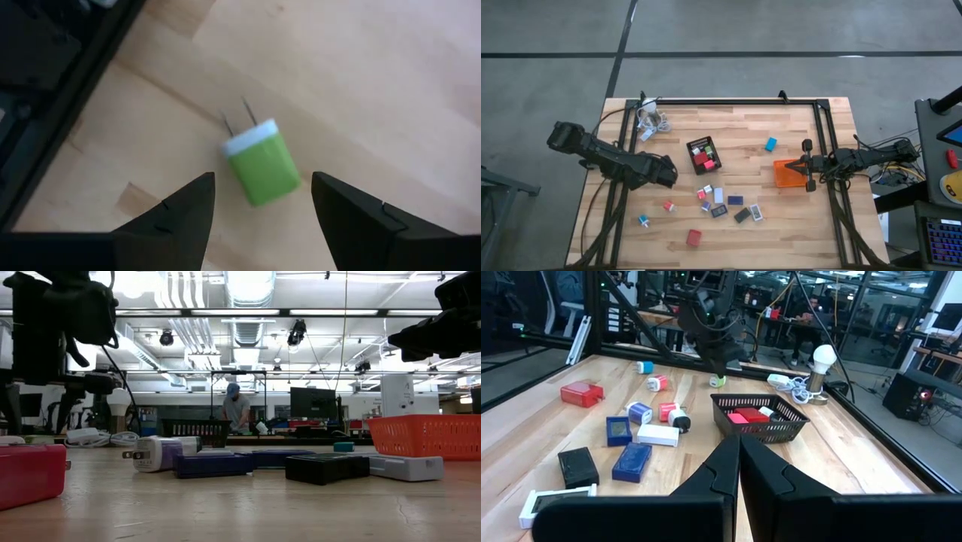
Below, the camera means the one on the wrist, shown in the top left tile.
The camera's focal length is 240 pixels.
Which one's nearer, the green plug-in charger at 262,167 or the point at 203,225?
The point at 203,225
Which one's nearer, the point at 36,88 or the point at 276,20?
The point at 36,88
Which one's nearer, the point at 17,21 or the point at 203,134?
The point at 17,21
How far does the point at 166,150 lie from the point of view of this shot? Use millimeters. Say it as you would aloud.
One hundred forty millimetres
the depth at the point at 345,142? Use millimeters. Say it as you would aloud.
One hundred thirty-nine millimetres
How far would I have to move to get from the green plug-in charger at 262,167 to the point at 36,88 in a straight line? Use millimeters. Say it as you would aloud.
One hundred millimetres
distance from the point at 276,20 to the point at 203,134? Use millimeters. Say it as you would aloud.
Seventy-seven millimetres
